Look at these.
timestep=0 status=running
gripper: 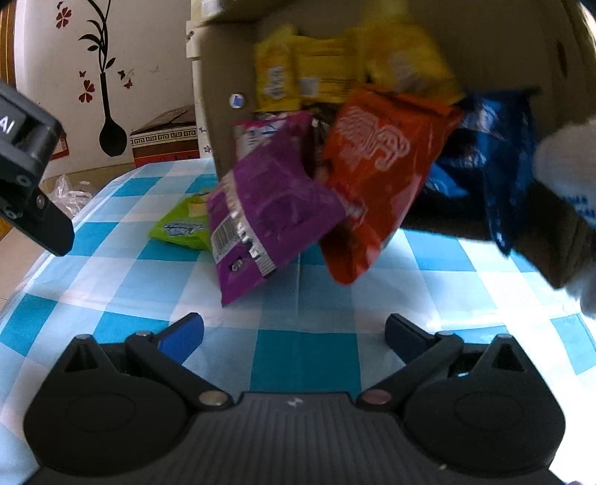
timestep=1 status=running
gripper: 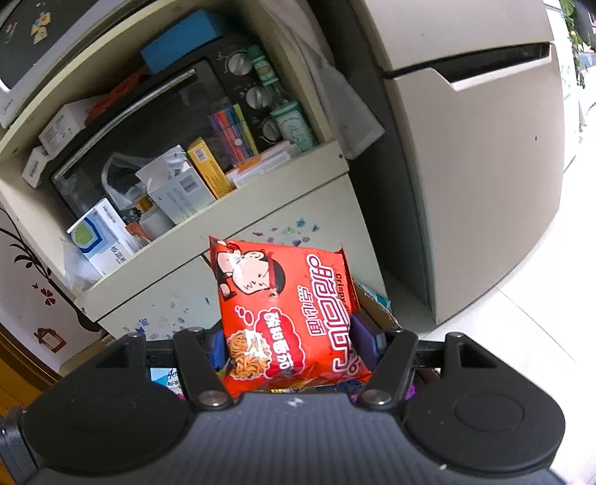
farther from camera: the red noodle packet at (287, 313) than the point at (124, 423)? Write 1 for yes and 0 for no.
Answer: 1
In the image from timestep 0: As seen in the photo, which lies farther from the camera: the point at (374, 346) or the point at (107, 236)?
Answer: point at (107, 236)
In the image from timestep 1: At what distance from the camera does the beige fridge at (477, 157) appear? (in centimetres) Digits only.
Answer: 35.3
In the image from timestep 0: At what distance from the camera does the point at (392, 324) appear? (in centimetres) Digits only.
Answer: 12.6
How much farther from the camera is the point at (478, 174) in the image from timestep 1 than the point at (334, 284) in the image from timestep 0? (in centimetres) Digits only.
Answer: 19.2
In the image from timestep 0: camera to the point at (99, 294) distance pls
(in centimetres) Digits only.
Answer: 16.4
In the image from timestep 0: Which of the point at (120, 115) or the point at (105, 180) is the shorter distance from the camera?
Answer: point at (120, 115)
